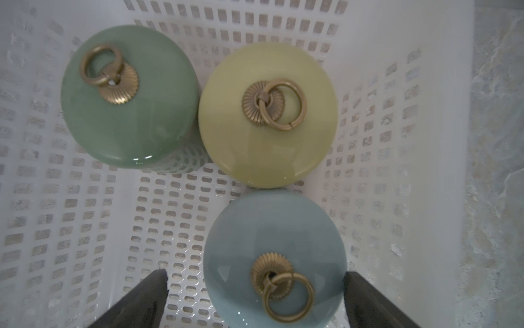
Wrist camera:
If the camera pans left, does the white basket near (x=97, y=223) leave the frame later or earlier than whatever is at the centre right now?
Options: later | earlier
later
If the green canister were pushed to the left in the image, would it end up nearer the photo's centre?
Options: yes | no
no
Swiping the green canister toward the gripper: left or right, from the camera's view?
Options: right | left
right
